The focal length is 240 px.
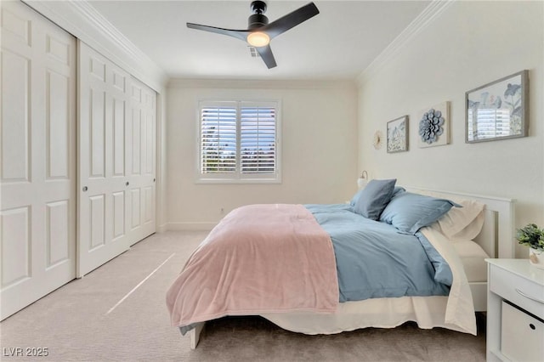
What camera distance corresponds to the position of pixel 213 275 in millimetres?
1509

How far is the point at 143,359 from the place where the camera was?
1.47m

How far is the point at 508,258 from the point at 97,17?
4.18m

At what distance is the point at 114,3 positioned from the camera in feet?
7.93

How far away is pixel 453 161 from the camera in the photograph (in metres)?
2.22

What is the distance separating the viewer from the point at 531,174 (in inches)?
61.1

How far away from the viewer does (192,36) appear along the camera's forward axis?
296cm

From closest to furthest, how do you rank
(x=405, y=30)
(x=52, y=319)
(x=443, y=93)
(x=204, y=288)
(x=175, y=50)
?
(x=204, y=288)
(x=52, y=319)
(x=443, y=93)
(x=405, y=30)
(x=175, y=50)

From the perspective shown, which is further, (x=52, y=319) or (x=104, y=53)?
(x=104, y=53)

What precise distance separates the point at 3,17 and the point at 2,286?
2.01 m

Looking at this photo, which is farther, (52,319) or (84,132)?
(84,132)

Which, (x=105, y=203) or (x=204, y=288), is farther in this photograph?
(x=105, y=203)

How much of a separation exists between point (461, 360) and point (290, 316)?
40.8 inches

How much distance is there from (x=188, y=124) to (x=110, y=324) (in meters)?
3.45

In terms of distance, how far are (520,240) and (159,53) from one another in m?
4.23

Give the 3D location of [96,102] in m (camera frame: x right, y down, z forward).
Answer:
(-2.00, -0.90, 2.78)

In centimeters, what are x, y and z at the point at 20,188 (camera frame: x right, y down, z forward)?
(-199, 6, 193)

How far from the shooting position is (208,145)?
4.53 metres

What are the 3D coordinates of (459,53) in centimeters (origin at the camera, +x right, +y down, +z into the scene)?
(164, -112, 214)

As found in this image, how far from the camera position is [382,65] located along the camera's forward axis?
354cm

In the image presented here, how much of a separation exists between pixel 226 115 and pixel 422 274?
3.90 metres

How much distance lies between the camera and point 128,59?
10.9 feet

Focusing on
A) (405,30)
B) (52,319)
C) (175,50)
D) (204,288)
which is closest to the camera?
(204,288)
